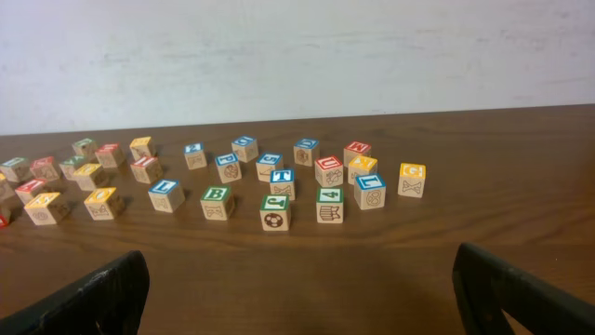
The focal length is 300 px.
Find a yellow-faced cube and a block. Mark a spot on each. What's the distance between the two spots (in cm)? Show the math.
Yellow-faced cube: pixel (104, 203), depth: about 37.4 cm
Block: pixel (275, 212), depth: about 33.5 cm
Difference in the image plane: about 21.7 cm
Depth difference = 37.4 - 33.5 = 3.9 cm
Total distance = sqrt(difference in the image plane^2 + depth difference^2) = sqrt(21.7^2 + 3.9^2) = 22.0 cm
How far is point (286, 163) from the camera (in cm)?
47.6
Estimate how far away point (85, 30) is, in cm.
55.6
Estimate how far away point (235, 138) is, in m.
0.568
